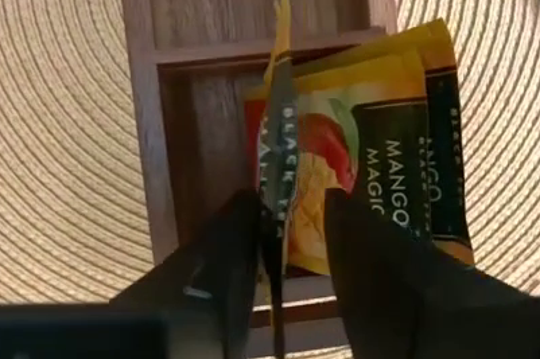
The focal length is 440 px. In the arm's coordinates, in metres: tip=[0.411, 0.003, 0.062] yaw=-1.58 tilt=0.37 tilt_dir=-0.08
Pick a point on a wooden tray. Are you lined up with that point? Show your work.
Wooden tray: pixel (142, 58)
Spot straight below the gripper: (298, 211)
Gap right in the picture ~ -0.043 m
Gap up in the picture ~ 0.043 m
Picture right, in the arm's axes = (cos(yaw), sin(yaw)) = (cos(-1.58), sin(-1.58)) = (-0.009, -1.000)
Picture up, in the arm's axes = (-sin(yaw), cos(yaw)) = (1.000, -0.009)
Move = gap right * picture right + gap up * picture up = -0.043 * (-0.009, -1.000) + 0.043 * (1.000, -0.009) = (0.043, 0.043) m
New position = tip + move = (0.411, 0.003) + (0.043, 0.043) = (0.454, 0.046) m
Distance to move = sqrt(0.043**2 + 0.043**2) = 0.061 m
Lined up (within 0.02 m)? 0.061 >= 0.02, so no
